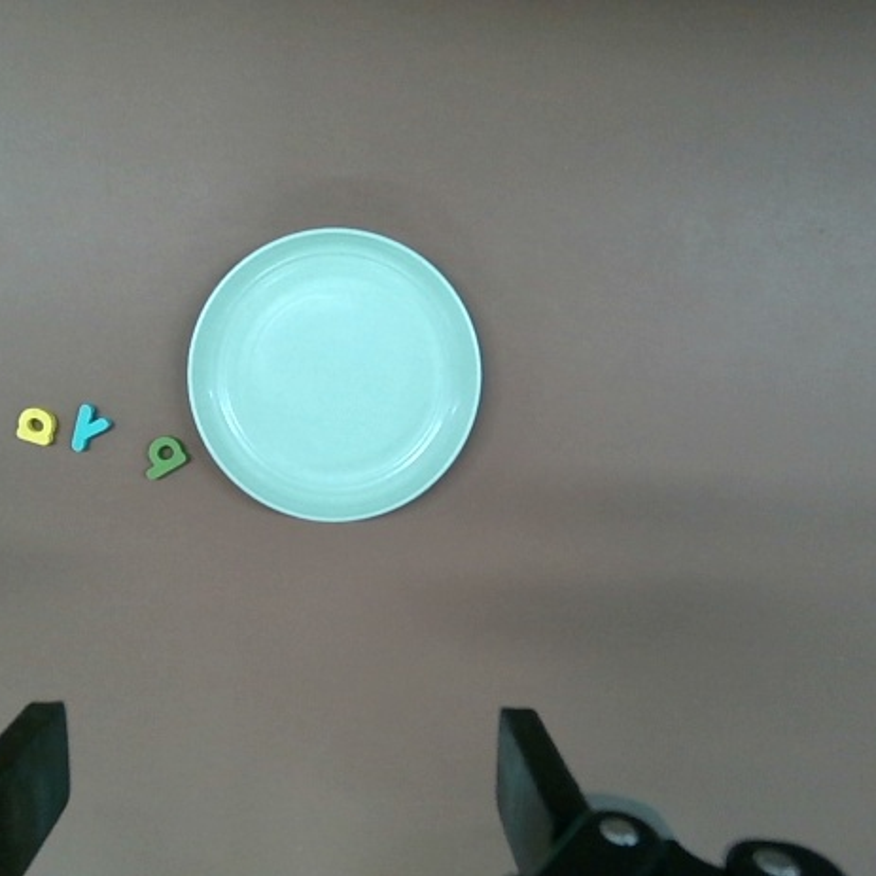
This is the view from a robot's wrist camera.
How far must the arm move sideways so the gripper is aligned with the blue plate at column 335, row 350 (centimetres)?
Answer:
right 1.3
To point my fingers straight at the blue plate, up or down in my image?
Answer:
up
